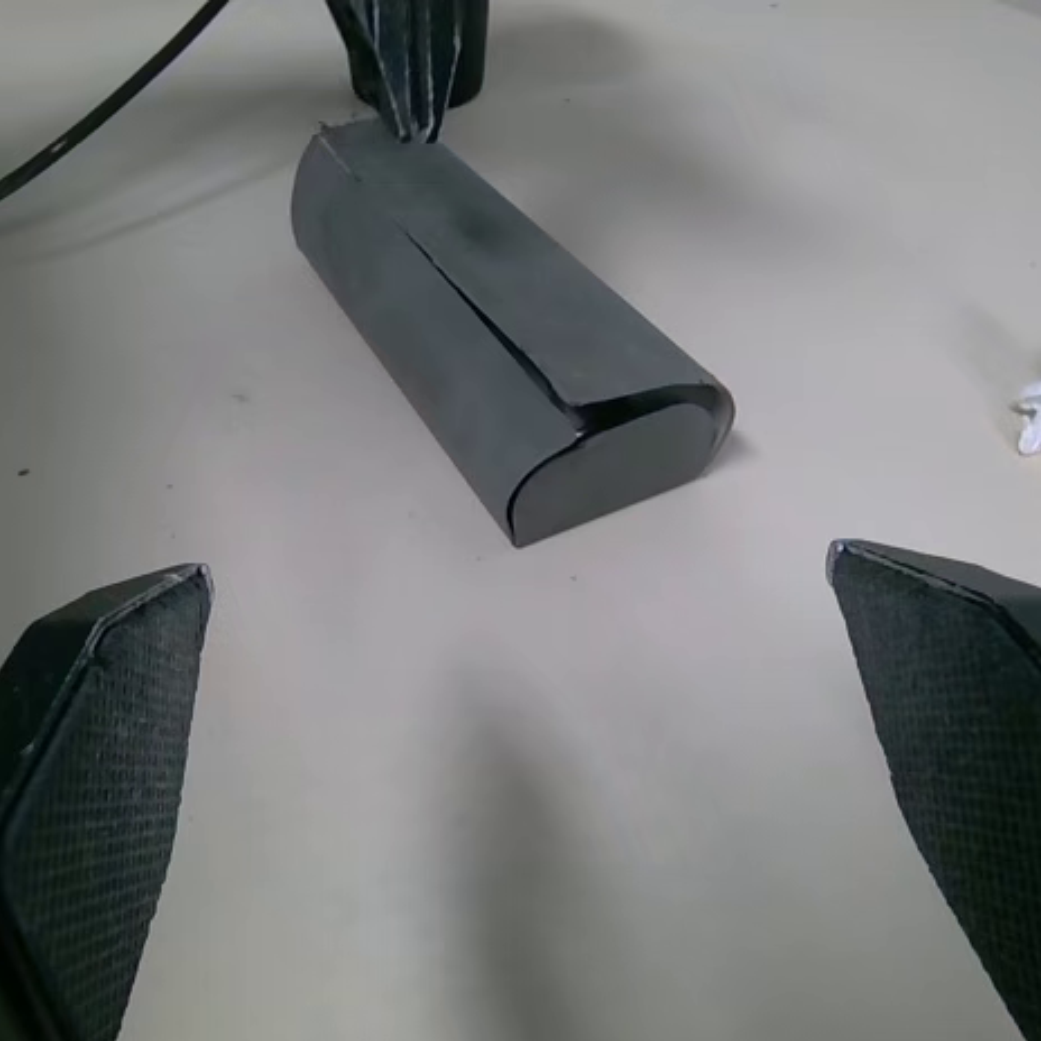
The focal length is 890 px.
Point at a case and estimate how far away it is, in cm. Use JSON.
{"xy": [490, 373], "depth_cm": 21.2}
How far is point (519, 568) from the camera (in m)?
0.208
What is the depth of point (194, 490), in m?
0.226
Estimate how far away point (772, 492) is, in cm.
22.4
